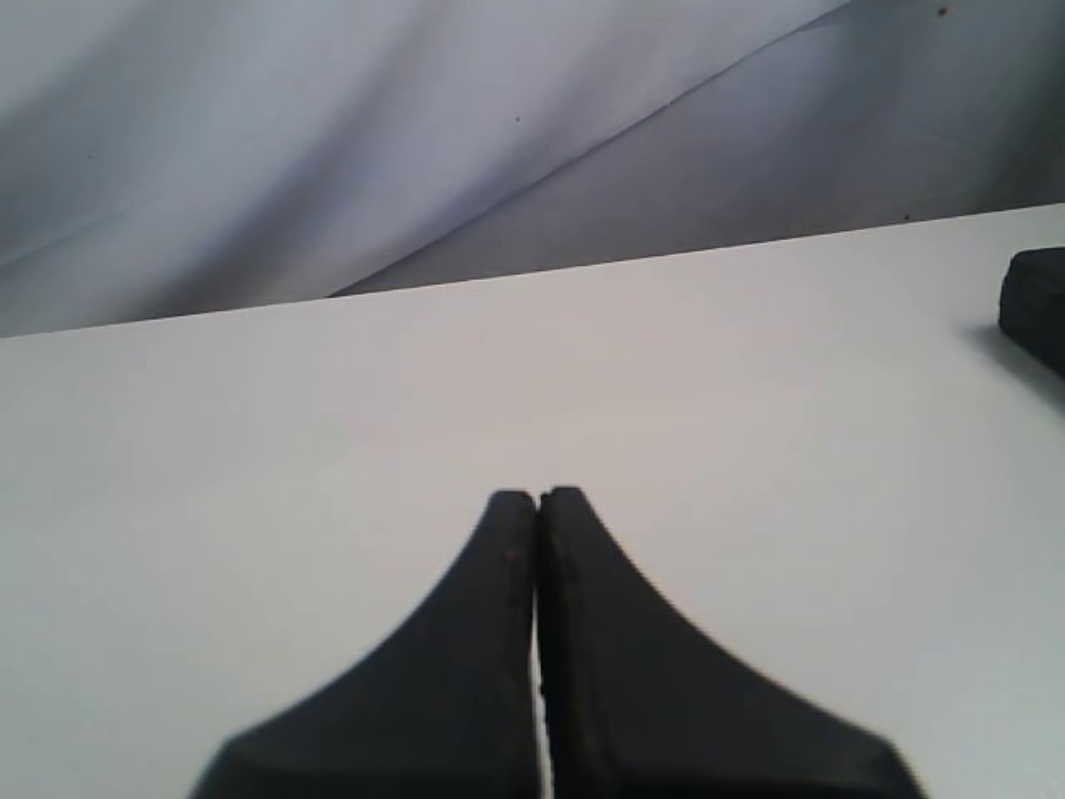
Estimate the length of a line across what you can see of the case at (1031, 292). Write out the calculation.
Actual size ≈ 6.7 cm
Endpoints: (1031, 250), (1031, 357)
Size in pixels = 357 − 250 = 107 px
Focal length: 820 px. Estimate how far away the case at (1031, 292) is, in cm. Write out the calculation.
Distance from the camera = focal length × actual size ÷ size in pixels = 820 × 6.7 ÷ 107 = 51.3 cm
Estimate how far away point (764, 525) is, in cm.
40.9
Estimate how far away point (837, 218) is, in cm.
106.9
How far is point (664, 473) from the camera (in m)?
0.45
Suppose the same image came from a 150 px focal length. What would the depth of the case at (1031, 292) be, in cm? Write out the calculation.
Distance from the camera = focal length × actual size ÷ size in pixels = 150 × 6.7 ÷ 107 = 9.4 cm
